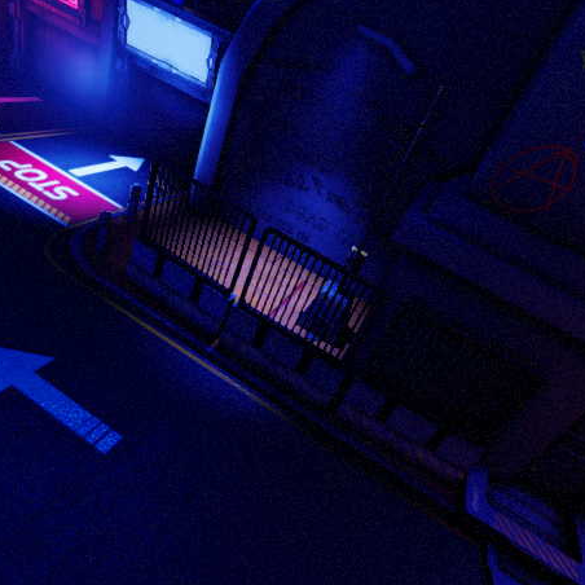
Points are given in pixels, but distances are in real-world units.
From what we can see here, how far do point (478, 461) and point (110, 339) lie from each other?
739cm

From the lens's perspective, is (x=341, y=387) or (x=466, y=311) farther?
(x=341, y=387)

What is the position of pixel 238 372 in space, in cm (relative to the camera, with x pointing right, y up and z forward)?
(-102, -151, 816)

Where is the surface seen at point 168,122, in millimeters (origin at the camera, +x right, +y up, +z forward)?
(-4468, 6209, 14774)

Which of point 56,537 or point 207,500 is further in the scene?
point 207,500

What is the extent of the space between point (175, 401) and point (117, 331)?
1.92 m

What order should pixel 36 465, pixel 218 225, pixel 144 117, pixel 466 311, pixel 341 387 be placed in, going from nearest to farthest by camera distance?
pixel 36 465 → pixel 466 311 → pixel 341 387 → pixel 218 225 → pixel 144 117

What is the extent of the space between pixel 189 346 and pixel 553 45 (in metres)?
8.24

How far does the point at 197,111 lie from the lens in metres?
14.1

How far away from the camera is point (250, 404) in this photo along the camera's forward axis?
7.91 metres

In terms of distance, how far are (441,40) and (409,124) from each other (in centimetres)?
176

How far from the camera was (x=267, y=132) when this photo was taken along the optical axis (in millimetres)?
10741

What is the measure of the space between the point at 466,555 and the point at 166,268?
742 cm

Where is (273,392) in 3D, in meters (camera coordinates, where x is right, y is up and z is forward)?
(-0.34, -1.89, 8.05)

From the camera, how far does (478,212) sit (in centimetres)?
657

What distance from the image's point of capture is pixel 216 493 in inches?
254

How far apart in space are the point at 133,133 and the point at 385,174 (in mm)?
10589

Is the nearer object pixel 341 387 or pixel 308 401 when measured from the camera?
pixel 308 401

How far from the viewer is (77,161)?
12744mm

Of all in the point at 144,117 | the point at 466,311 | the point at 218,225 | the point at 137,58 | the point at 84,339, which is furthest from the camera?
the point at 144,117

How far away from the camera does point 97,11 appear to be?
13410mm

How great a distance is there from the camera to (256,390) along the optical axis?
8.16m

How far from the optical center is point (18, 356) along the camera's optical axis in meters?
7.08
